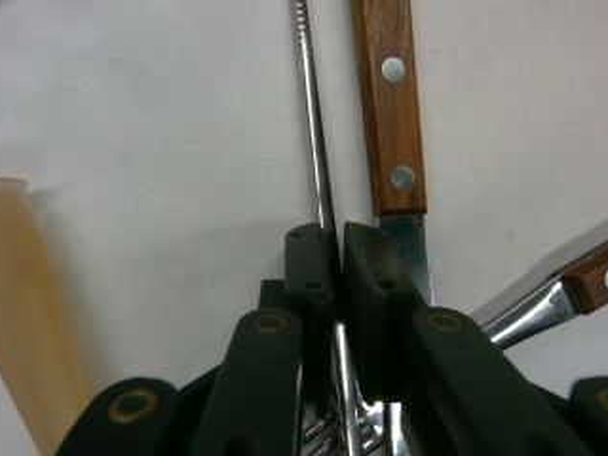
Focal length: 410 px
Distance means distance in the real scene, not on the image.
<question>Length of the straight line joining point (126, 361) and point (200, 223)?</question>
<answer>about 4.0 cm</answer>
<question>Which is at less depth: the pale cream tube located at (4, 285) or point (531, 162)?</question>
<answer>the pale cream tube located at (4, 285)</answer>
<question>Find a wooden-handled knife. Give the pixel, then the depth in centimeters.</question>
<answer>(388, 105), 10.5 cm</answer>
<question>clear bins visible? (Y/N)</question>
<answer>N</answer>
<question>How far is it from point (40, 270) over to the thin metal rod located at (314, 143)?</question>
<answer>about 7.4 cm</answer>
